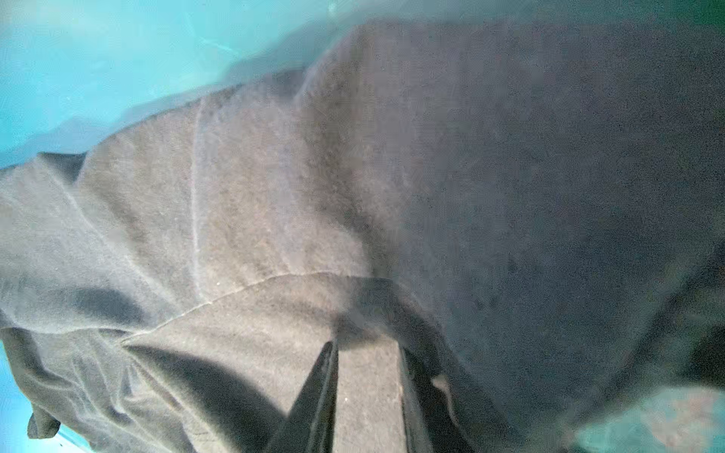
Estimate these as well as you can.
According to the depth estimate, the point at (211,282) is 10.6 centimeters from the camera.
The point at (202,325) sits 12.6 centimeters from the camera.
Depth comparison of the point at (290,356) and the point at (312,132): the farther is the point at (290,356).
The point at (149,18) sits 8.4 centimeters from the camera.
